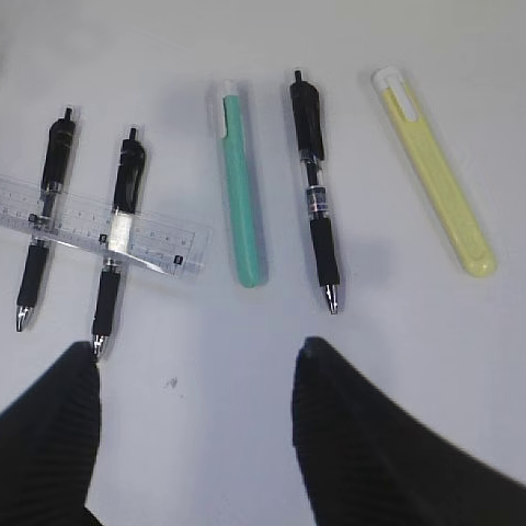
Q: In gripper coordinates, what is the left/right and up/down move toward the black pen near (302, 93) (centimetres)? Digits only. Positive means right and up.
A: 7.0, 2.2
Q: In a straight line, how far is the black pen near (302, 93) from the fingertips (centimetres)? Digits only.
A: 23.8
